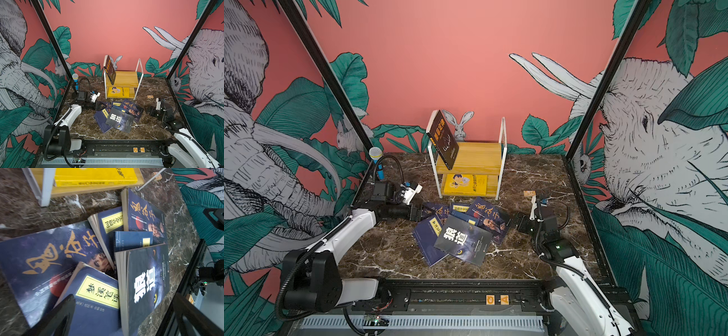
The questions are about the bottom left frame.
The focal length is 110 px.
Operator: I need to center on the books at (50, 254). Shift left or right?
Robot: Left.
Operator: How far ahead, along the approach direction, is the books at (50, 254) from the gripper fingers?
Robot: Approx. 7 cm.
